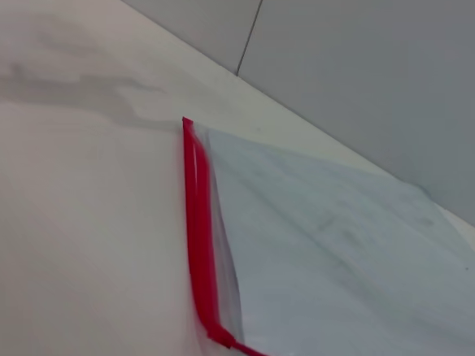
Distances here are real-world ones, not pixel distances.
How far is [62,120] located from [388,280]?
9.54 inches

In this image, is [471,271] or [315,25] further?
[315,25]

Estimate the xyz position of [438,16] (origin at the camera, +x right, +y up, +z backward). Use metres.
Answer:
(0.177, 0.142, -0.436)

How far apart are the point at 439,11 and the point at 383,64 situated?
6.7 cm

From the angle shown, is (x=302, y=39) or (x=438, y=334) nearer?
(x=438, y=334)

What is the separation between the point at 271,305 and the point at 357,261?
8.8 cm

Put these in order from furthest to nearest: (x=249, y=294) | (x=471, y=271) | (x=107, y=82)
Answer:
(x=107, y=82) > (x=471, y=271) > (x=249, y=294)

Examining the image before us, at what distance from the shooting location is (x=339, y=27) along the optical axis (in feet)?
1.663

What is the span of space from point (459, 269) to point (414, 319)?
95 millimetres

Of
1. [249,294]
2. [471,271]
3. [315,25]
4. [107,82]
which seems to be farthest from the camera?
[315,25]

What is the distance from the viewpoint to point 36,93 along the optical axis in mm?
371

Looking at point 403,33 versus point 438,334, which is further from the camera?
point 403,33

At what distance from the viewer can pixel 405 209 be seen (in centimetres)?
41.5

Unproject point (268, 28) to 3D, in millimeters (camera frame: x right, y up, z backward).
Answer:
(35, 173, -572)

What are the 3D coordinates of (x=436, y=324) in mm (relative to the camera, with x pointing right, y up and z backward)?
(114, -84, -281)

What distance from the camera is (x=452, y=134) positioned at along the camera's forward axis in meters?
0.440

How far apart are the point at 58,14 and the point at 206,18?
18.0 centimetres

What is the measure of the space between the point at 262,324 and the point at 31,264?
0.357ft

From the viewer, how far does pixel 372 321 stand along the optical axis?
0.867 ft

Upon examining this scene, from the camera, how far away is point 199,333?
0.710ft

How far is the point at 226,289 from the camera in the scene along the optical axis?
0.246 meters

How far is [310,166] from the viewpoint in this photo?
42.5 centimetres

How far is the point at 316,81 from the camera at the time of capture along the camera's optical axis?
1.753ft
